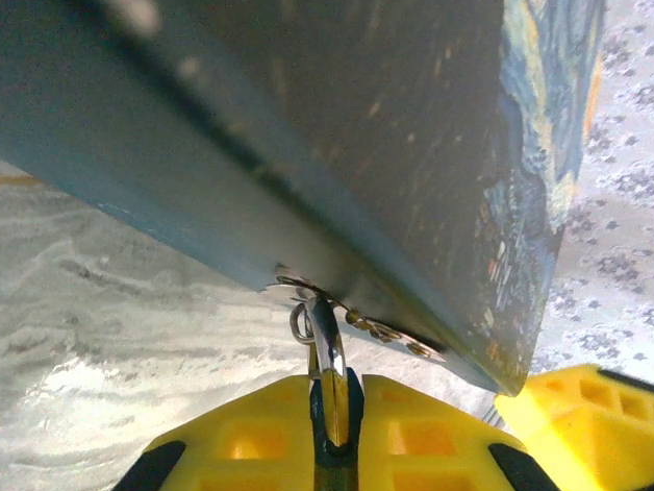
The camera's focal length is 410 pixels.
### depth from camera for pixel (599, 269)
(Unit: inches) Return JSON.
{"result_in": 22.9}

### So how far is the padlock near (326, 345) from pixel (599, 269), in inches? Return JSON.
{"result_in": 25.1}

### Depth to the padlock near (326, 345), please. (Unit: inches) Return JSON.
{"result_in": 3.2}

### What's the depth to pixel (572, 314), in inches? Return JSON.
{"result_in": 23.8}

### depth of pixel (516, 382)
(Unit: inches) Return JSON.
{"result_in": 5.0}

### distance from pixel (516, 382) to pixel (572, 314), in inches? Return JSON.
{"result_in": 22.4}

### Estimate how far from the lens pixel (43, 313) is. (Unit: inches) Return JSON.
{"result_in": 3.4}

